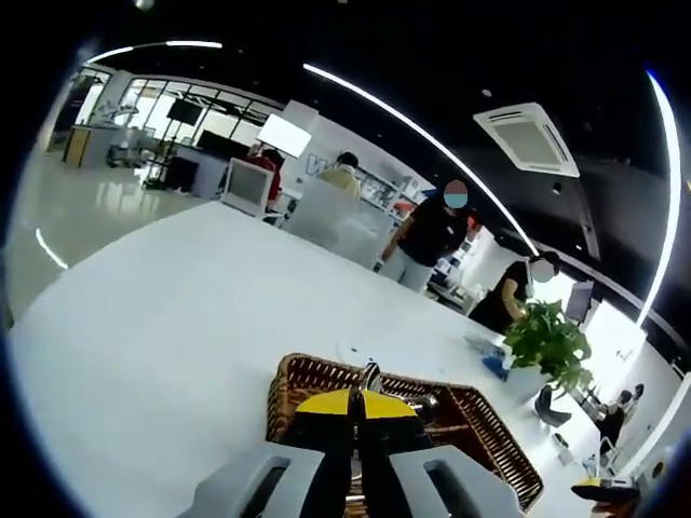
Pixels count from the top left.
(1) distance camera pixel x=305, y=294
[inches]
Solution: ~18.9 in
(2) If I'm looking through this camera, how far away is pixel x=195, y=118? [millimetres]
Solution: ~2336 mm
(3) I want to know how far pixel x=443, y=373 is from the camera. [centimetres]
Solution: ~46.6 cm
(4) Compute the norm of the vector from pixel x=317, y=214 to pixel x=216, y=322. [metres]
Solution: ~0.852 m
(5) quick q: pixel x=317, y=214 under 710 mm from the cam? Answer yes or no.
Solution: No
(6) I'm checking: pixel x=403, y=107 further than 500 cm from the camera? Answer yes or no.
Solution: No
